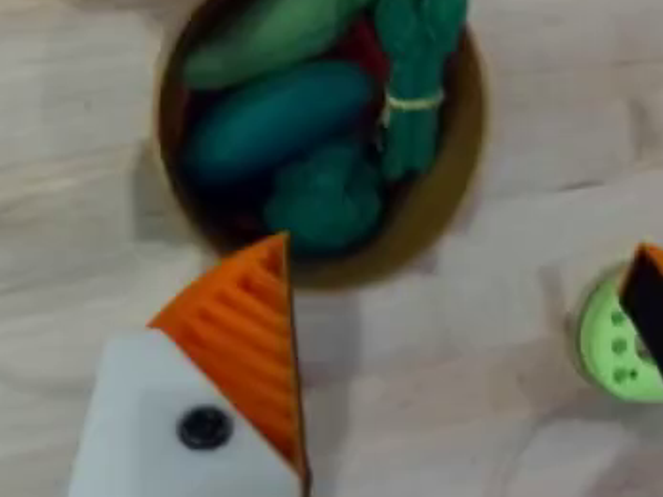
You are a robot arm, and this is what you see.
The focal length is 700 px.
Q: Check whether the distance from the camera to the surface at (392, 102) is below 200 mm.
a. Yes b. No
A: b.
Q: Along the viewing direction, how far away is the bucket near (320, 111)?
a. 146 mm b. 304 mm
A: b.
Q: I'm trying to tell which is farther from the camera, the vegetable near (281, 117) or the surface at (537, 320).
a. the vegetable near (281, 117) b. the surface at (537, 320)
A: b.
